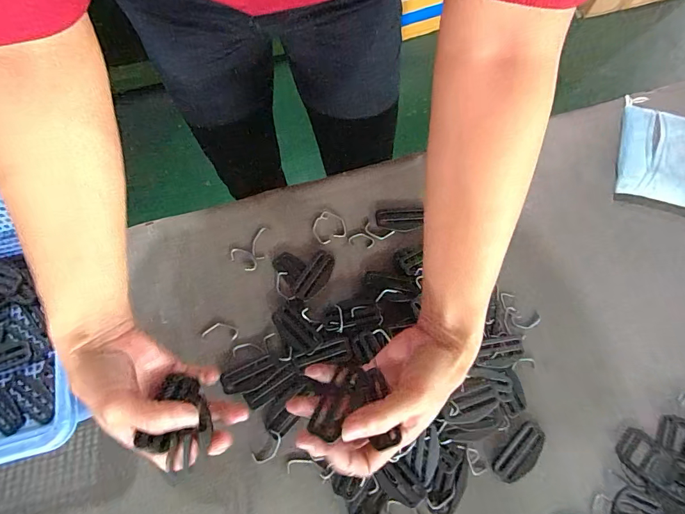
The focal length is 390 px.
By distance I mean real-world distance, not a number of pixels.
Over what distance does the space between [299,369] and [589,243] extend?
34.7cm

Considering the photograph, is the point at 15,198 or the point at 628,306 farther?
the point at 628,306

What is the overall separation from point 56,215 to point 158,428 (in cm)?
16.1

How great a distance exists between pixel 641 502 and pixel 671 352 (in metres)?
0.147

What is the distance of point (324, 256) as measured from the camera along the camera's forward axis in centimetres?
43.5

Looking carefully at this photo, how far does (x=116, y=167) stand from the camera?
297 millimetres

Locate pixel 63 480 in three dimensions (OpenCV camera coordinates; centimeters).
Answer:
(-26.5, 21.2, 37.3)

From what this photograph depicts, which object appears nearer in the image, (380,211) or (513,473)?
(513,473)

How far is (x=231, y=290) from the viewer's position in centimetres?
42.9

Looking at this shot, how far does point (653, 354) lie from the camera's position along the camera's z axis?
0.403m

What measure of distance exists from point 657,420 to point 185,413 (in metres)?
0.430

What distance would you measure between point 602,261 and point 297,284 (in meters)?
0.336

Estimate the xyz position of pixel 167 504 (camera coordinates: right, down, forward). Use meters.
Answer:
(-0.161, 0.227, 0.361)

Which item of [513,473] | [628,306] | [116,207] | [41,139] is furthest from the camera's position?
[628,306]

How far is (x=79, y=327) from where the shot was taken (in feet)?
0.932

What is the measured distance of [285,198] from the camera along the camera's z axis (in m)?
0.461

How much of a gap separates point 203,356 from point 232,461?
0.103m

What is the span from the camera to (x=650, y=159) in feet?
1.424

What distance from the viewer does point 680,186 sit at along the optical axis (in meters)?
0.430

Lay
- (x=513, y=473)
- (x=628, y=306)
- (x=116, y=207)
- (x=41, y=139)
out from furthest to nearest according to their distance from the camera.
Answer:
(x=628, y=306), (x=513, y=473), (x=116, y=207), (x=41, y=139)

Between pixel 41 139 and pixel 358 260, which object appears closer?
pixel 41 139

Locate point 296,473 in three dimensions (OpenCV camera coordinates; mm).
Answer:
(-43, 202, 367)

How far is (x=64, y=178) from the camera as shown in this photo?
0.862 feet
